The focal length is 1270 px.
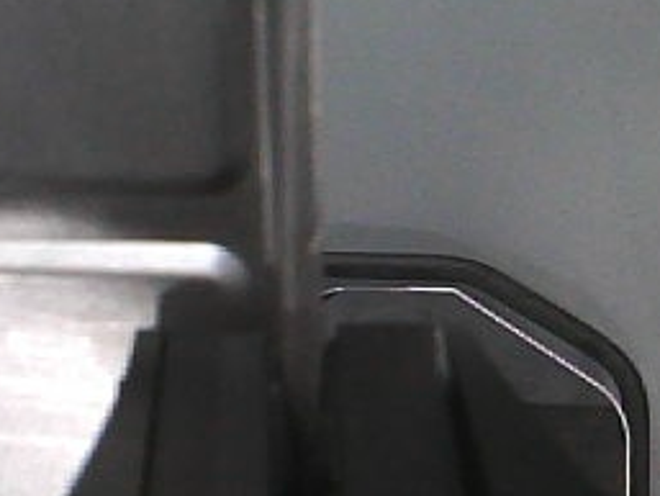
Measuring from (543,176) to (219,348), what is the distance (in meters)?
0.993

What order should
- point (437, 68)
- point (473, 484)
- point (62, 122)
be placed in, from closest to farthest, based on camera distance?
point (473, 484)
point (62, 122)
point (437, 68)

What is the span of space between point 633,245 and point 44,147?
92.1 centimetres

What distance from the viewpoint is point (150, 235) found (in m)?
0.140

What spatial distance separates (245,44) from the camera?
0.131 metres

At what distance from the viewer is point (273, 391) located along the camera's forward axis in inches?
4.30

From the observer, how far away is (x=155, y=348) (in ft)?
0.377

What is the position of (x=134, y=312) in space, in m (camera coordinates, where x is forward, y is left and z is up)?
(0.144, 0.022, -0.007)

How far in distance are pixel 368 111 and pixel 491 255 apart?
6.83 inches

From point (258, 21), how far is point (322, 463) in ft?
0.154

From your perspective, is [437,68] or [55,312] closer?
[55,312]

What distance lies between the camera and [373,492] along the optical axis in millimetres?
99

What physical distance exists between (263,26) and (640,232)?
0.898 metres

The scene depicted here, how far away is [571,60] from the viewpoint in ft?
3.280

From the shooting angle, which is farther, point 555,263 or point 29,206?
point 555,263

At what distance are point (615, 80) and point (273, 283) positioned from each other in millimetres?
878

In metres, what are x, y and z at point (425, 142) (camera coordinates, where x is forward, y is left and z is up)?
(1.161, -0.087, 0.096)

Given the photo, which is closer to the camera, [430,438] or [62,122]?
[430,438]

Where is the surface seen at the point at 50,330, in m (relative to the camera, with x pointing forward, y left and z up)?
(0.145, 0.031, -0.009)

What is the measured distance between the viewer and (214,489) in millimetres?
95

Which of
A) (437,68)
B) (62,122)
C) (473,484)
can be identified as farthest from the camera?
(437,68)

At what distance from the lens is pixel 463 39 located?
3.564 feet

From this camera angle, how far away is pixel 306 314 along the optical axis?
126 mm
